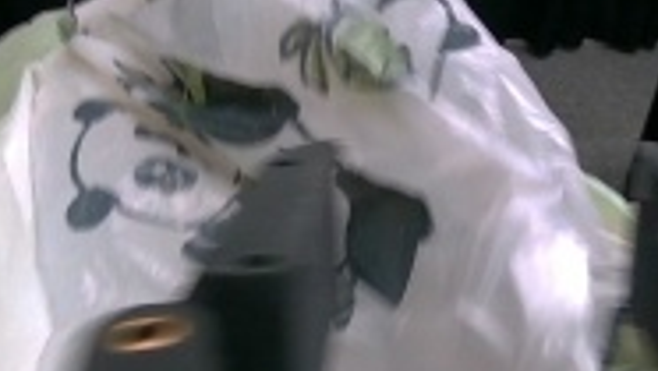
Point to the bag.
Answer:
(405, 270)

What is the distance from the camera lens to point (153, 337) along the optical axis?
0.07 metres

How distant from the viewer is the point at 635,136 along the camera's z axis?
6.292 ft

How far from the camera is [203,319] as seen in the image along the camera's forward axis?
0.07 m

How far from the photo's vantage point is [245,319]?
0.249ft

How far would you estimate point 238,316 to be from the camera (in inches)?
2.98

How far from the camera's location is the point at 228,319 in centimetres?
7.6

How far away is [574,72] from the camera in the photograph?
2215mm

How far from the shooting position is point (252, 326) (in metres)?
0.08
